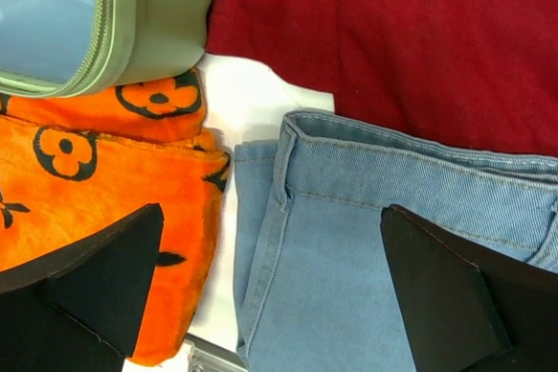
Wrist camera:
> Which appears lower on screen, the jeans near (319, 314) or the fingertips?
The jeans near (319, 314)
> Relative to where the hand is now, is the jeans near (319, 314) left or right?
Right
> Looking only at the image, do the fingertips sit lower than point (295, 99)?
Yes
